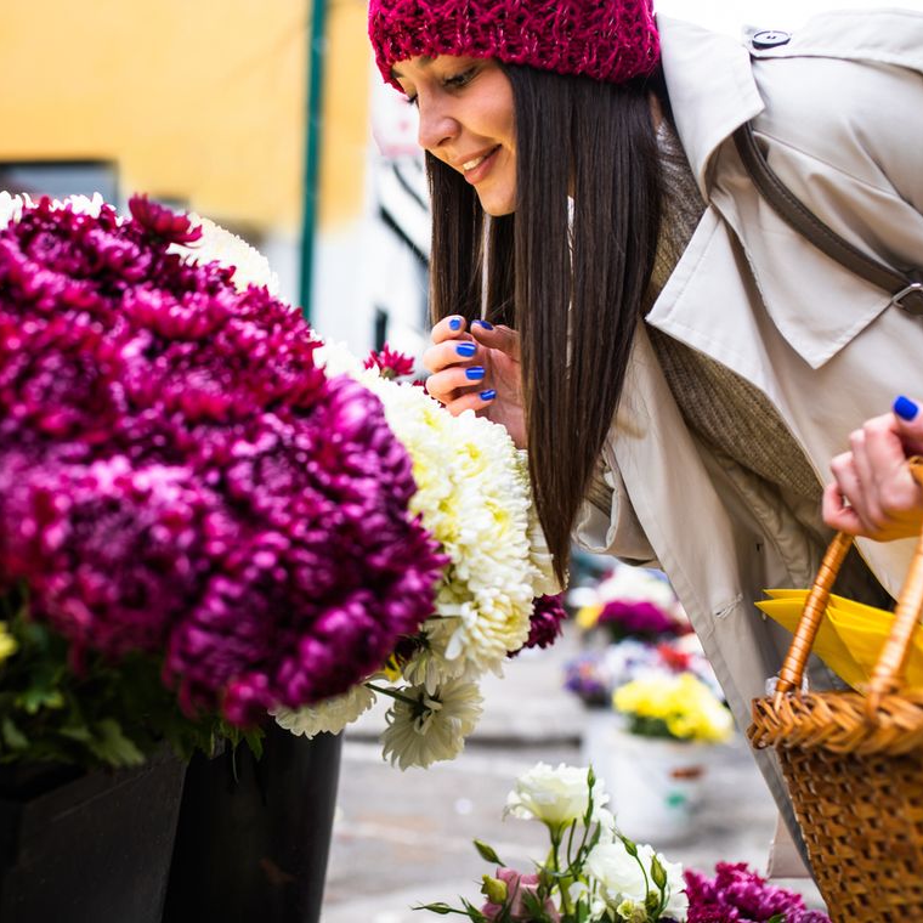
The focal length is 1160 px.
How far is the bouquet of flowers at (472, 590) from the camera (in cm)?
88.3
